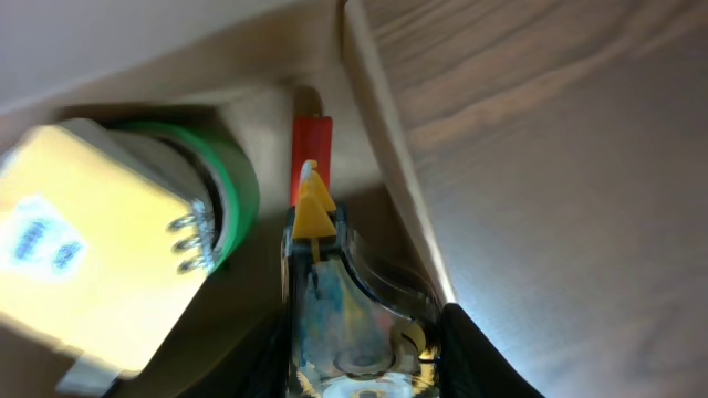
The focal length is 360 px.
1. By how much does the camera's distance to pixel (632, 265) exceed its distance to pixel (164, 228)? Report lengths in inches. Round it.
5
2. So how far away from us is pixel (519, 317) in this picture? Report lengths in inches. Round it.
10
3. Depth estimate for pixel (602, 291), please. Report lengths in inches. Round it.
10
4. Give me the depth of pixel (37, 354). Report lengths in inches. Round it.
10
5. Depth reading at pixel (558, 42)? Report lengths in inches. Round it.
9
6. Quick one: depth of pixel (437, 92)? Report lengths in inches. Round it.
9
